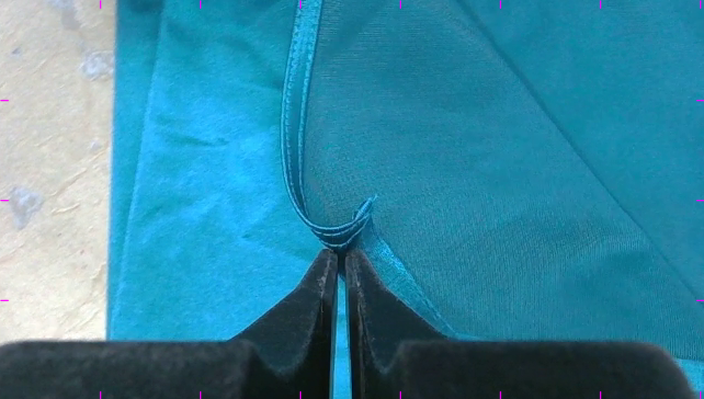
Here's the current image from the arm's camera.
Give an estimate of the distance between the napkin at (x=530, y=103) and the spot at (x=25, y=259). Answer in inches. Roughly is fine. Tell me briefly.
About 9 inches apart.
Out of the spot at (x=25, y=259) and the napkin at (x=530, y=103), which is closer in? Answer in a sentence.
The napkin at (x=530, y=103) is nearer.
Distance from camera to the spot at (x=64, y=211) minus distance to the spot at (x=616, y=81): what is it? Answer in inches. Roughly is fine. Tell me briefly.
About 1 inch further away.
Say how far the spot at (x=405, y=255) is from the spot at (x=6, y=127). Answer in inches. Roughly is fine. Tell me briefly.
Roughly 7 inches.
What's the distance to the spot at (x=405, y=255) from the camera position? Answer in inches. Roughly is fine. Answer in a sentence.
The depth is 7 inches.
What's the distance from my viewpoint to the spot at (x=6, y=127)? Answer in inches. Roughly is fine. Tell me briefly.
8 inches.
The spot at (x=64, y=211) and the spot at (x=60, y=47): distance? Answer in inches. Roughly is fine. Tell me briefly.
Around 3 inches, point to point.
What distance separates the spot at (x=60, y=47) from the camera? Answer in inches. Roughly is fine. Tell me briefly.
8 inches or so.
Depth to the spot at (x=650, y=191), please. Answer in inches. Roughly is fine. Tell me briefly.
Approximately 7 inches.
